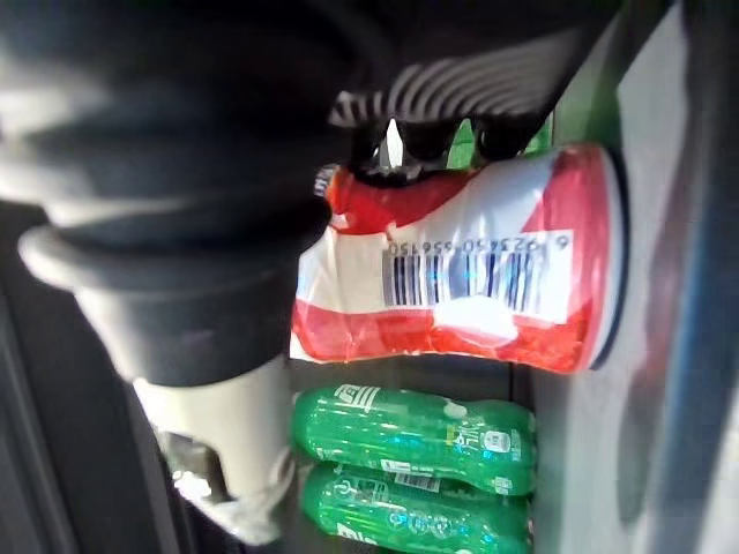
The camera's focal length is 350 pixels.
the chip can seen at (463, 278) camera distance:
8.8 cm
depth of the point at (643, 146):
6.8 cm
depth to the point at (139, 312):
5.6 cm
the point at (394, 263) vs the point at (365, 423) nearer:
the point at (394, 263)
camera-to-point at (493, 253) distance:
8.5 cm
